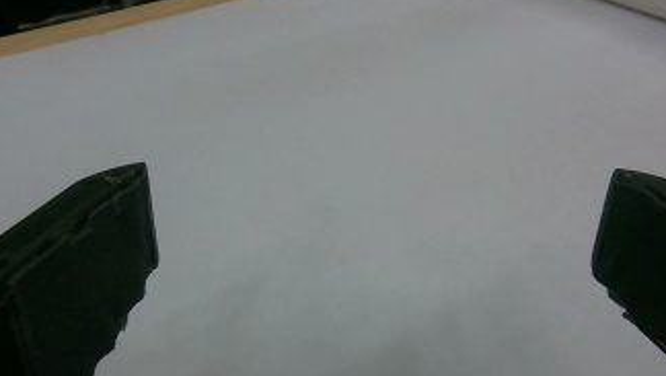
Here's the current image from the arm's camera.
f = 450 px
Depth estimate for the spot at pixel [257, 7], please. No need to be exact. about 39cm
